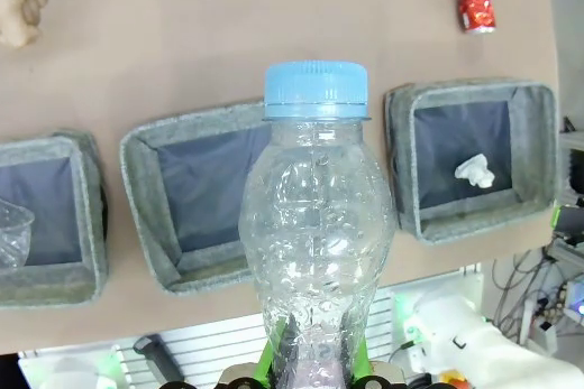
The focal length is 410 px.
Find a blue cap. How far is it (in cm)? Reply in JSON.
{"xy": [303, 90], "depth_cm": 9.6}
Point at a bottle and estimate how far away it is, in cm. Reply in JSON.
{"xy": [318, 212], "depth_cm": 9.7}
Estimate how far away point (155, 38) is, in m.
0.480
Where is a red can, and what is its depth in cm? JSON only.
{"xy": [483, 21], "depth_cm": 52.3}
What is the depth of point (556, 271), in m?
2.014
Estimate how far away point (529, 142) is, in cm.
63.0
